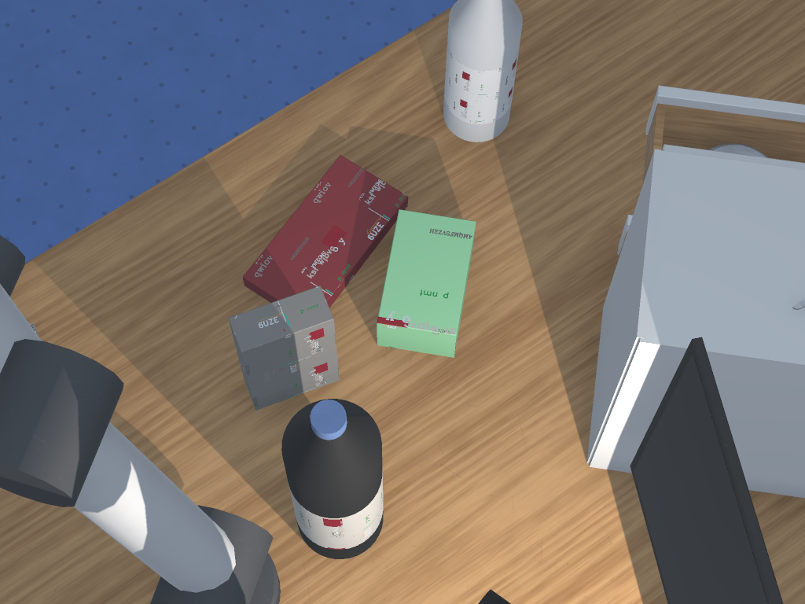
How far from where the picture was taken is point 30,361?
1076mm

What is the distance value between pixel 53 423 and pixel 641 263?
517mm

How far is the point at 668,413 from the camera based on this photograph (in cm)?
124.5

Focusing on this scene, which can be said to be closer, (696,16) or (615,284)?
(615,284)

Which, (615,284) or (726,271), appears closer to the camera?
(726,271)

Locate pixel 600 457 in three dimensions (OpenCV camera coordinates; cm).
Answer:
(20.0, 15.7, 151.8)

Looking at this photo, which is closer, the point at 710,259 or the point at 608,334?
the point at 710,259

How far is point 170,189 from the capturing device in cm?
167.6

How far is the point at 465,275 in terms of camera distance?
156.7 centimetres

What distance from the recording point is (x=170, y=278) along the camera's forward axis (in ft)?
5.358

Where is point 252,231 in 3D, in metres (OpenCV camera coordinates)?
(-0.165, -0.078, 1.656)

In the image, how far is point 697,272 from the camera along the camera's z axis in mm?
1259

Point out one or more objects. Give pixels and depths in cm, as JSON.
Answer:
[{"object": "box", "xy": [425, 283], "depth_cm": 156.3}]

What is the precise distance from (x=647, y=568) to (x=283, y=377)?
0.414 m

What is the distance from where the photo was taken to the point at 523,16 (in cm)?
177.1

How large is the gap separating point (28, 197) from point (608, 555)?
134.3 centimetres

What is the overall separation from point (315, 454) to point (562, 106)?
2.058 ft

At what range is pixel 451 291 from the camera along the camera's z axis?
156.0 centimetres
